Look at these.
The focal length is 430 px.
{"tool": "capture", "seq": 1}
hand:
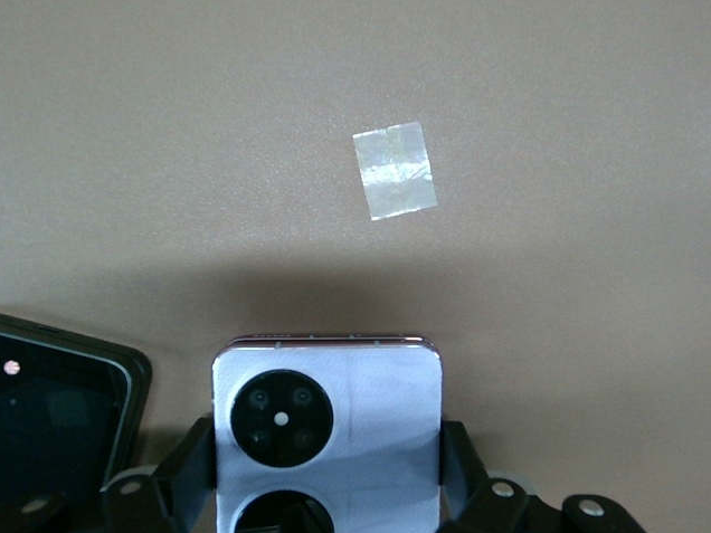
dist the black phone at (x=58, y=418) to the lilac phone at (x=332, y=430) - 3 inches
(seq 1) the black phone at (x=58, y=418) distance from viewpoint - 5 inches
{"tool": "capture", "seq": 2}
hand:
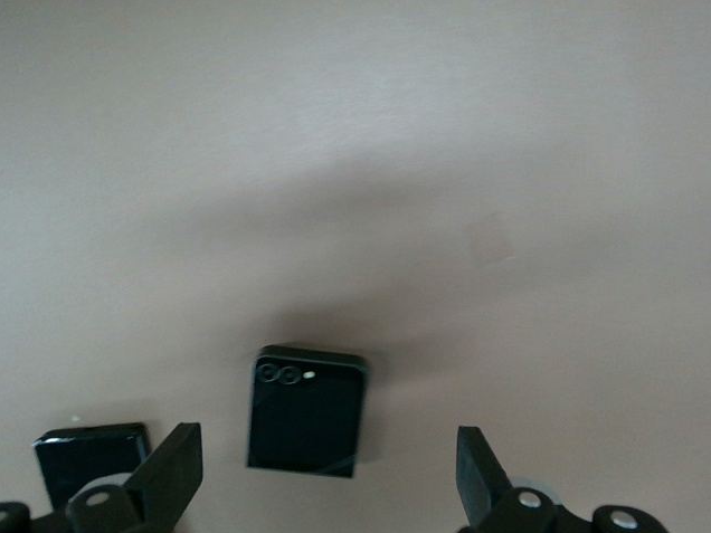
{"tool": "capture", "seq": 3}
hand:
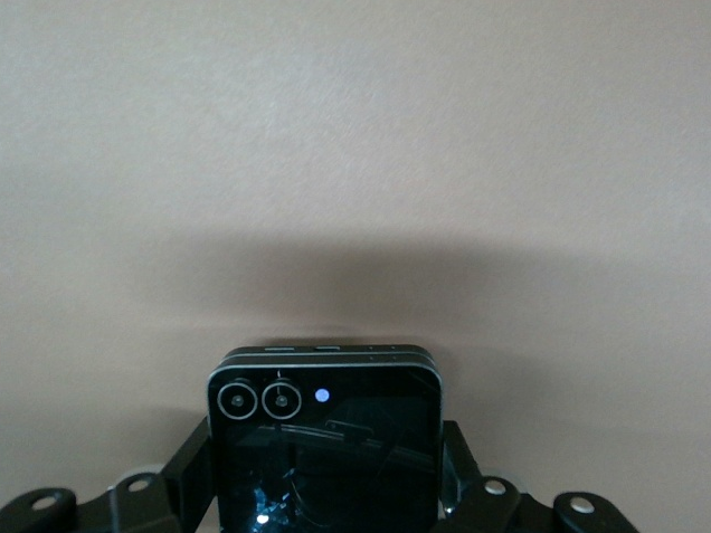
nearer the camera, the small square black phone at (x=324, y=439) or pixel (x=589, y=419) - the small square black phone at (x=324, y=439)
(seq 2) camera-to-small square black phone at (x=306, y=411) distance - 11 inches
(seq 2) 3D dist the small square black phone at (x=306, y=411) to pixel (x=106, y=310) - 6 inches
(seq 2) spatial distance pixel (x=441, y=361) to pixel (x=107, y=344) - 8 inches
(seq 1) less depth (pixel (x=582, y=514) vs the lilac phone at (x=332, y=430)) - pixel (x=582, y=514)
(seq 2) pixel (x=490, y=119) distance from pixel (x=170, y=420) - 11 inches
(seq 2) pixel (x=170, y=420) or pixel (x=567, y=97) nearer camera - pixel (x=567, y=97)
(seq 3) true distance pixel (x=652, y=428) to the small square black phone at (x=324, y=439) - 6 inches
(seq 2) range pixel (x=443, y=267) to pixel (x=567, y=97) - 5 inches
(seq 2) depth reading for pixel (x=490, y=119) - 10 inches
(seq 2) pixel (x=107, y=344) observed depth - 11 inches
